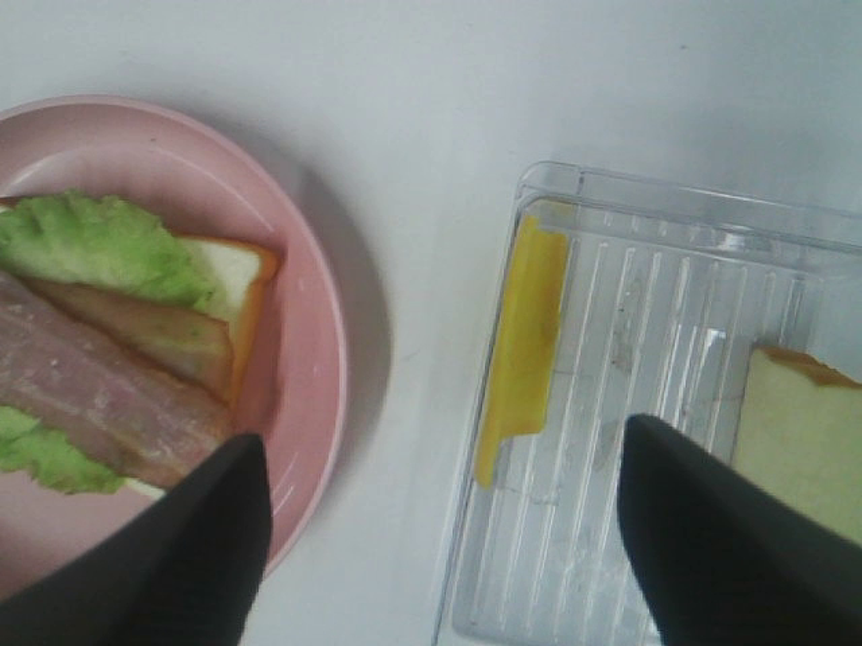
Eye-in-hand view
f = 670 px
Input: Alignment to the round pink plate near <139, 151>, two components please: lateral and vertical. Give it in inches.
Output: left by 4.6 in; up by 1.2 in
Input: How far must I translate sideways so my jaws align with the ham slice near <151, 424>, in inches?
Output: left by 4.0 in
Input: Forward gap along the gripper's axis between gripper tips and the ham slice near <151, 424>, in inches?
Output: 4.7 in
